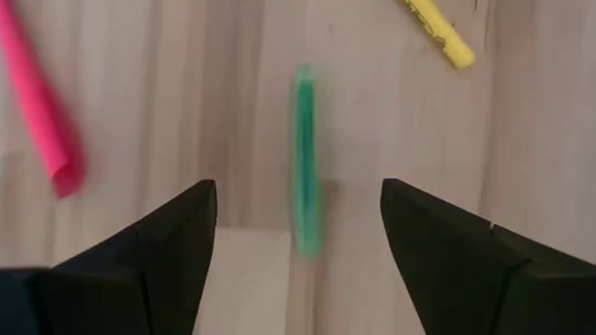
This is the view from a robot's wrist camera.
The gripper lines up with the pink marker at column 51, row 127 by moving to the left.
If the pink marker at column 51, row 127 were picked up and set down at the yellow marker at column 428, row 10, it would have traveled across the image to the right.
The vertical direction in the image that takes the gripper away from the yellow marker at column 428, row 10 is down.
The vertical direction in the picture that takes the pink marker at column 51, row 127 to the yellow marker at column 428, row 10 is up.
